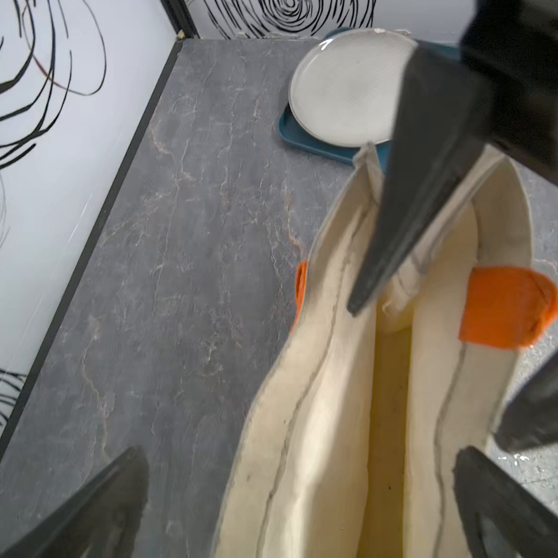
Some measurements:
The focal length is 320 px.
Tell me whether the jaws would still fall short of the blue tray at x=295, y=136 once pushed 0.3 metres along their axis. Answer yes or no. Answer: yes
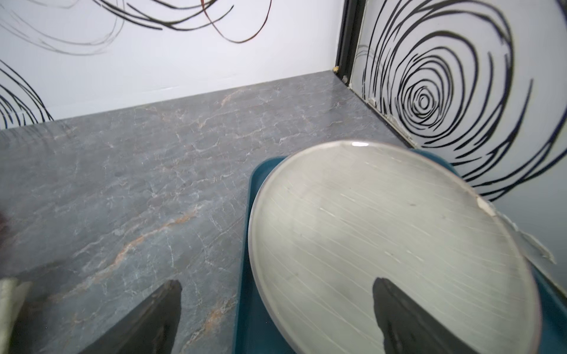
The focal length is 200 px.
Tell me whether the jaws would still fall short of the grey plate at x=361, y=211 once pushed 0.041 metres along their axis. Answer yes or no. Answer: yes
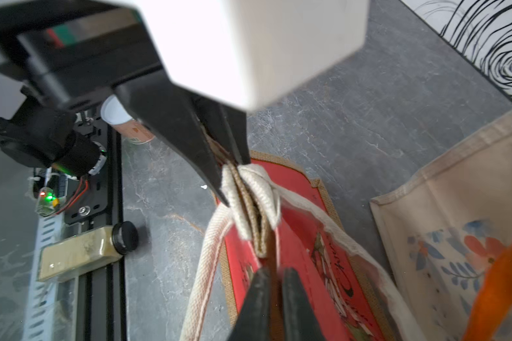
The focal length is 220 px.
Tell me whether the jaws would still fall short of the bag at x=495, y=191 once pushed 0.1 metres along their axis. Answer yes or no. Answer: no
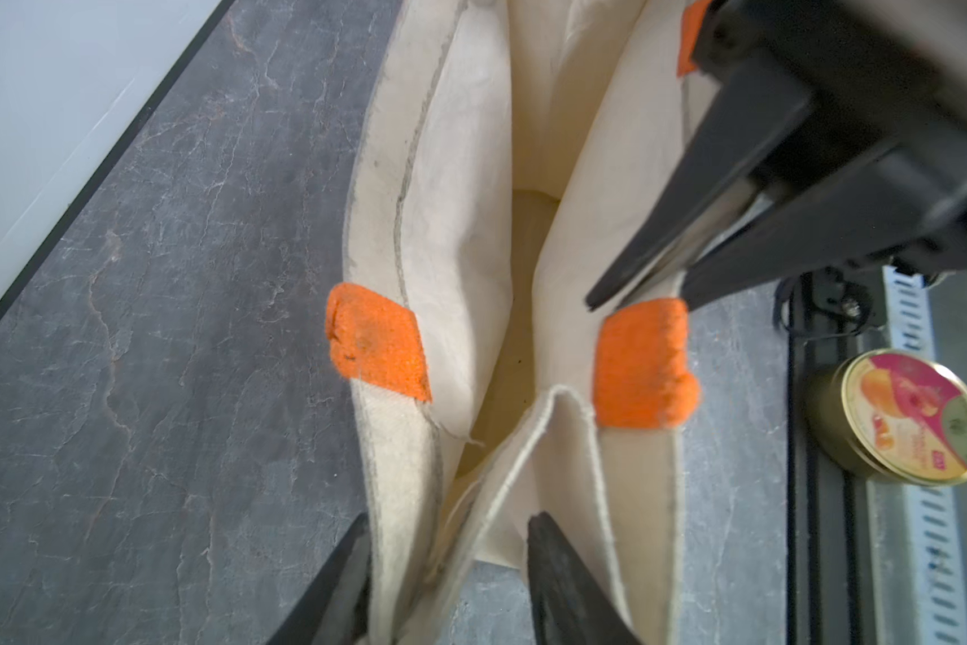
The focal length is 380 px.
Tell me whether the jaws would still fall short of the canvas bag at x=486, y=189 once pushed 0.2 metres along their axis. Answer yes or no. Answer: no
